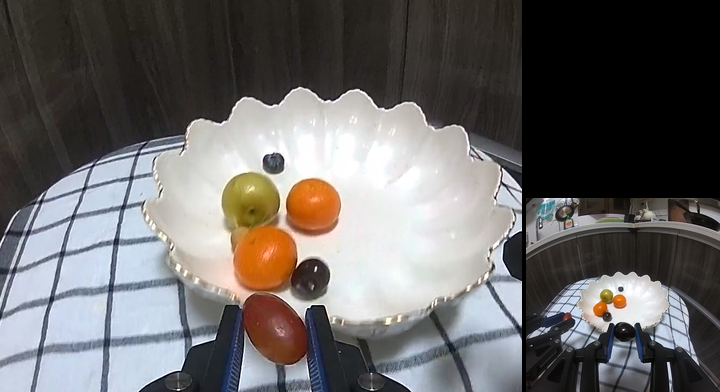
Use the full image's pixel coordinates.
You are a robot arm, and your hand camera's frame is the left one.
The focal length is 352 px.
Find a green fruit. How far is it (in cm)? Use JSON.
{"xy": [250, 198], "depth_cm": 27.5}
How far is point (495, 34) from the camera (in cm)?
38.5
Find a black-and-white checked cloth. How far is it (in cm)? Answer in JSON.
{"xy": [79, 295], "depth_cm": 26.1}
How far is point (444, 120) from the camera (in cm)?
53.3
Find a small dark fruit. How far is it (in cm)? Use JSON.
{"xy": [311, 278], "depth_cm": 23.5}
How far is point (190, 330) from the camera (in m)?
0.240
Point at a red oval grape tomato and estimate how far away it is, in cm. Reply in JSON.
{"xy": [275, 329], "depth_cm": 11.3}
